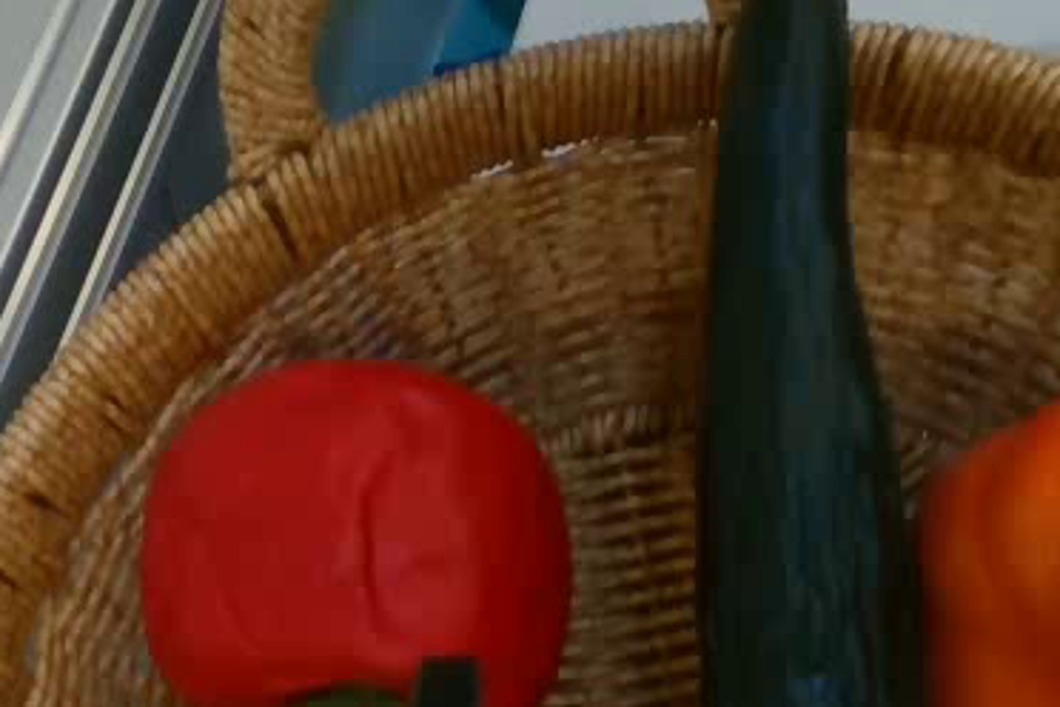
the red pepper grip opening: 7.4 centimetres
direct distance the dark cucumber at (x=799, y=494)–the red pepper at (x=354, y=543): 7.3 centimetres
